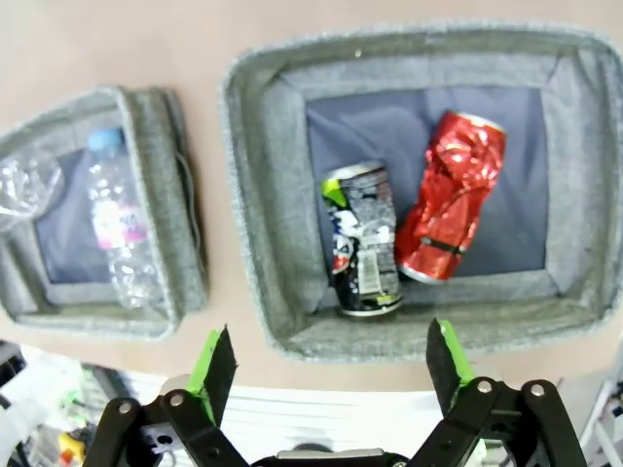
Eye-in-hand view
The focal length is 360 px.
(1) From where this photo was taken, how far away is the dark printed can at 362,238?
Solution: 25.2 centimetres.
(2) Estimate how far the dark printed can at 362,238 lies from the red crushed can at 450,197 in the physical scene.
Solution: 7.0 centimetres.
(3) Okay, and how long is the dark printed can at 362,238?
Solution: 11.4 centimetres.
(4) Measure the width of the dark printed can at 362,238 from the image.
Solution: 4.5 centimetres.
